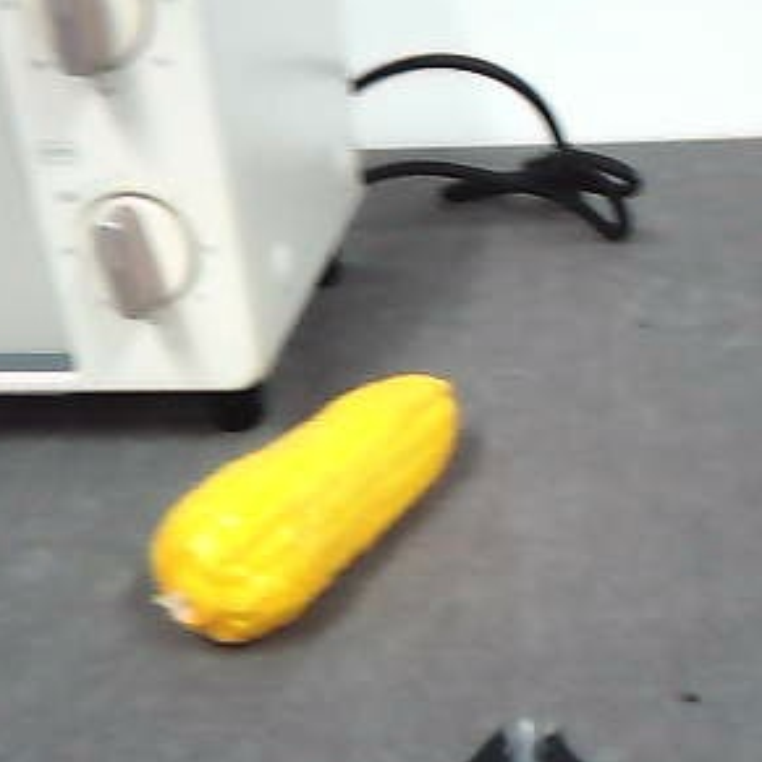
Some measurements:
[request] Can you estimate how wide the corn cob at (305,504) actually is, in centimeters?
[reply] 4.3
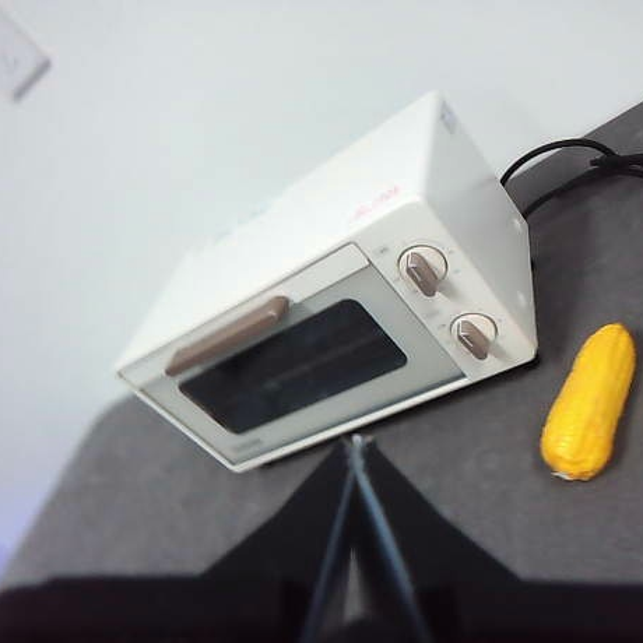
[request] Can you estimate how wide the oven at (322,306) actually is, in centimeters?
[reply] 24.9
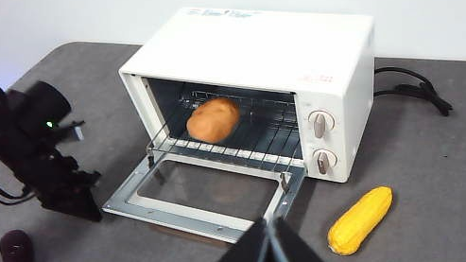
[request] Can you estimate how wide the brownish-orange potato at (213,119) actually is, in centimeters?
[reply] 8.5
